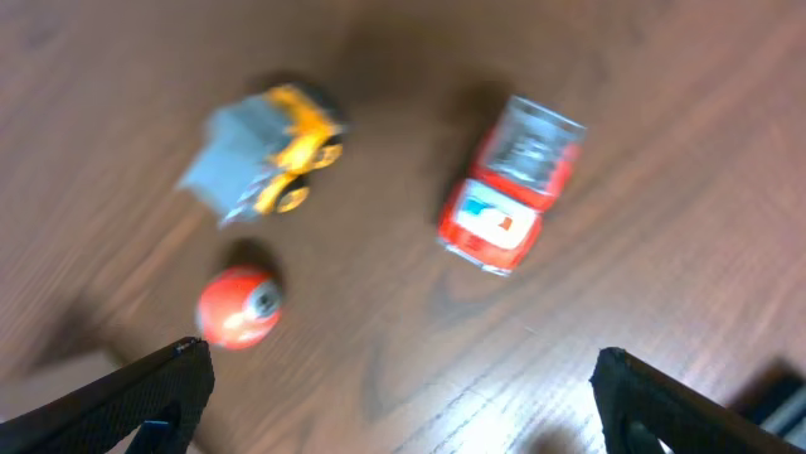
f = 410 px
In this picture, the red ball at (x=239, y=302) is left of the gripper or right? -> Left.
By how much should the gripper move forward to bring its tips level with the red ball at (x=239, y=302)? -> Around 6.5 inches to go.
